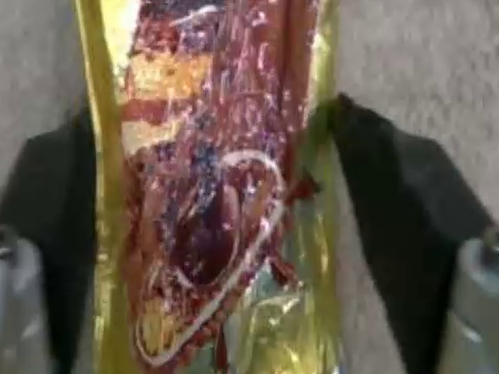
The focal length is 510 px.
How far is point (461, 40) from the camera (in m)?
0.140
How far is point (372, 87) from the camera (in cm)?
13.5
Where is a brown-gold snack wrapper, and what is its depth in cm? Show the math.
Position in the image: (213, 76)
Opposite edges: (94, 116), (335, 113)
Size in the image = √((335 - 94)² + (116 - 113)²) = 241 px
Real size ≈ 5.7 cm
Depth = focal length × real size / size in the image = 510 × 5.7 / 241 = 12.1 cm
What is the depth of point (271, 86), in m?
0.120
